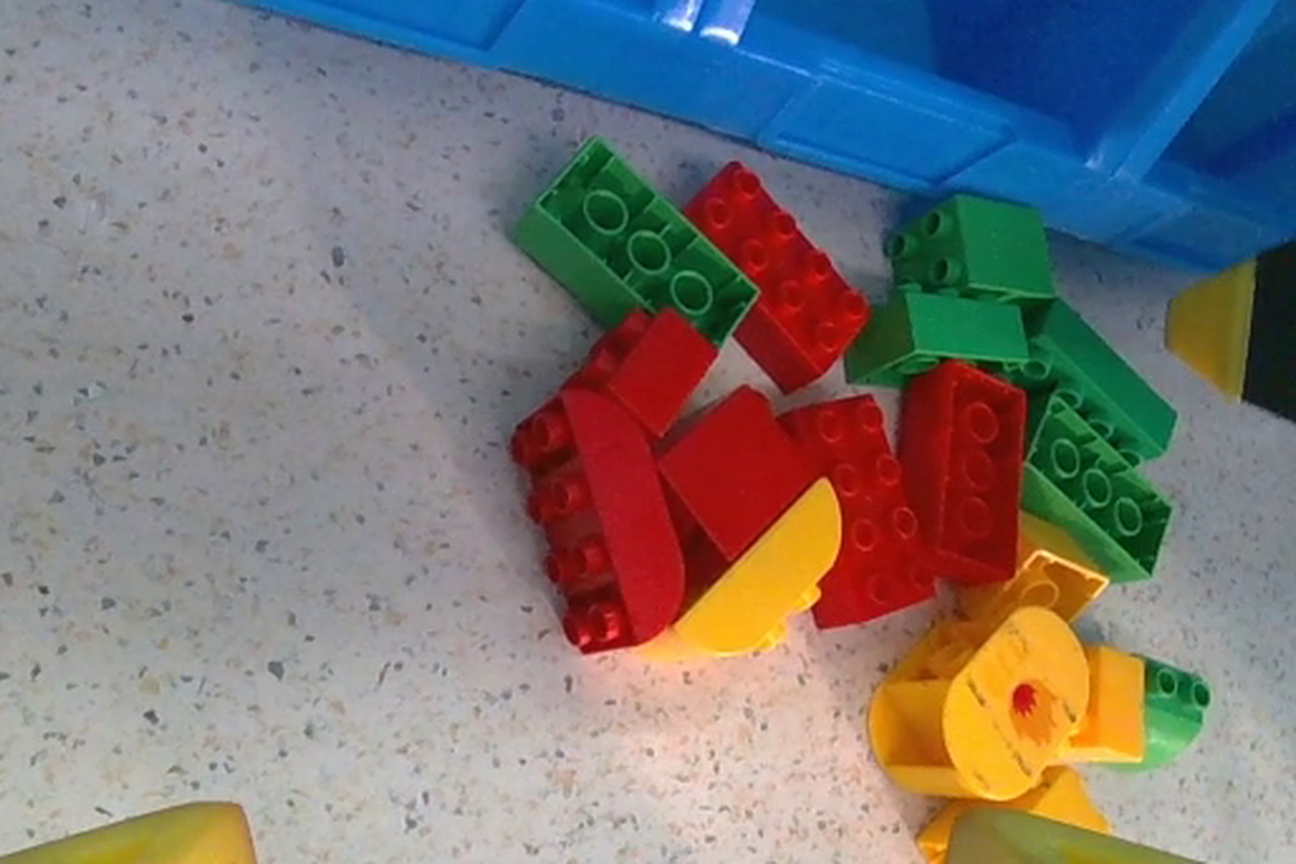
[request] After a pan to centre the translucent blue tray at column 1158, row 69 that goes twice as far as needed, on which side of centre does the translucent blue tray at column 1158, row 69 end up, left or right?
[reply] left
[request] To grab the yellow-orange lego at column 973, row 733, should the gripper move toward the right or left side of the image?
[reply] right
